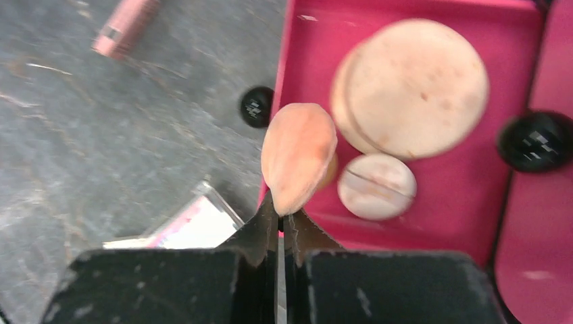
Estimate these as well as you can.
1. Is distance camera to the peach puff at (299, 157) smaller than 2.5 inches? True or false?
false
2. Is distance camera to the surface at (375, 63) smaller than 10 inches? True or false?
true
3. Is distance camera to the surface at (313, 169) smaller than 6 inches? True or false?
true
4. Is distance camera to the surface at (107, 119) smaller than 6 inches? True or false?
false
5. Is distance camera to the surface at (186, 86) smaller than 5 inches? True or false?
false
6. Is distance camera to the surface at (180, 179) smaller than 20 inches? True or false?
true
